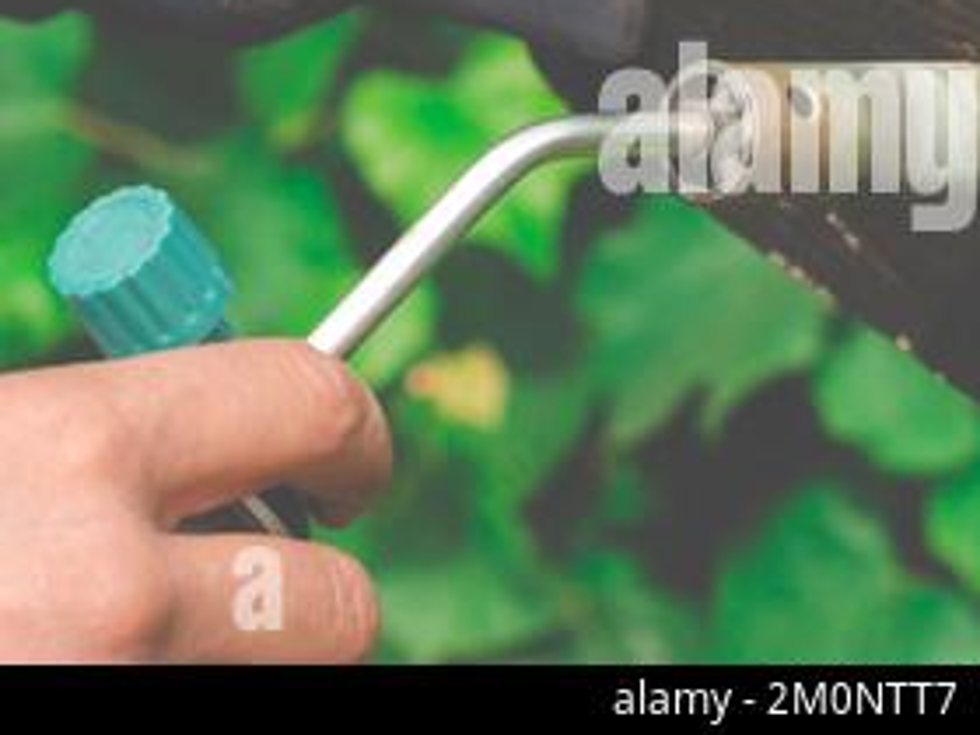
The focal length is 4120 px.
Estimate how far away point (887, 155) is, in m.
0.987
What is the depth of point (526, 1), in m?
1.084
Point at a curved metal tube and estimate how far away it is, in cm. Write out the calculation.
Position in the image: (470, 211)
Edge pixels: (309, 337), (663, 113)
Apparent size = sqrt((663 - 309)^2 + (337 - 113)^2) = 419 px
Real size: about 9.8 cm
Depth = focal length * real size / apparent size = 4120 * 9.8 / 419 = 96.4 cm
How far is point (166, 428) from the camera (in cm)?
92.5
